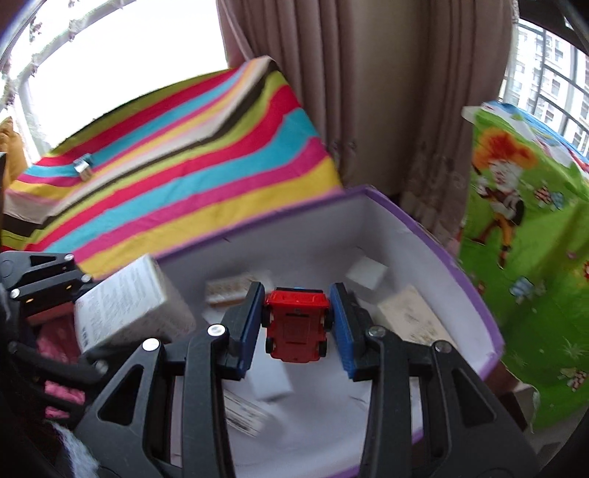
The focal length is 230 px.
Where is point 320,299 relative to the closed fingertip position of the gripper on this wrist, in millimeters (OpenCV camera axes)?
(10, -2, -18)

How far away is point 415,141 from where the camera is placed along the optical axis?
725mm

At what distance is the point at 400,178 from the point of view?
0.907m

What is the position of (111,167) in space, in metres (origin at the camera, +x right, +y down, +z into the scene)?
(-0.515, -0.177, 0.449)

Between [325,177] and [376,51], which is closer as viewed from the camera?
[325,177]

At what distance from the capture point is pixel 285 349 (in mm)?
112

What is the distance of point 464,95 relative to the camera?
0.428 m

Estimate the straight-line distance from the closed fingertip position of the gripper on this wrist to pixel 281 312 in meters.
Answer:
0.024

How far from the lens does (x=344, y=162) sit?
0.736 m

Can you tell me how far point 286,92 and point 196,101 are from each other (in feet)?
1.200

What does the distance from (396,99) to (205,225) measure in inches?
27.38

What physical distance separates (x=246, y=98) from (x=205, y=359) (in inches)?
19.02

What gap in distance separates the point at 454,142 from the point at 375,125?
0.886 ft

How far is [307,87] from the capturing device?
0.536m

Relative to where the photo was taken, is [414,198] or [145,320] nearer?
[145,320]

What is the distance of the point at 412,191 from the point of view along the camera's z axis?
2.824 feet

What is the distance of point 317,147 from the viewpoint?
31.5 centimetres

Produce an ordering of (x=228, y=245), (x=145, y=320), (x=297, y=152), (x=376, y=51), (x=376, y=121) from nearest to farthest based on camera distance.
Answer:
(x=145, y=320), (x=228, y=245), (x=297, y=152), (x=376, y=51), (x=376, y=121)

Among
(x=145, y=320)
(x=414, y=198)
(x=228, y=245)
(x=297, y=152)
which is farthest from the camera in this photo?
(x=414, y=198)

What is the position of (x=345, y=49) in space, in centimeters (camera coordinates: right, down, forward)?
(12.4, -47.4, 43.7)

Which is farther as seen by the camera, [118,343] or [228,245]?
[228,245]

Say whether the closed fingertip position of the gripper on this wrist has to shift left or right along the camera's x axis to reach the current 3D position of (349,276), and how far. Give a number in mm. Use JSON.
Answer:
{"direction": "right", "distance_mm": 68}

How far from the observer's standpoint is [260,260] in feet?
0.887

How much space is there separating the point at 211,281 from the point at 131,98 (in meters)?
0.707

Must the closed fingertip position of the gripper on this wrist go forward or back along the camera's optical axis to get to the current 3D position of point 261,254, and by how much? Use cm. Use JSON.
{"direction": "forward", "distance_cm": 13.8}

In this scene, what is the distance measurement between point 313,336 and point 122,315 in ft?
0.338

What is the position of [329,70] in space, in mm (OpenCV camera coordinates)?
(84, -431, 489)
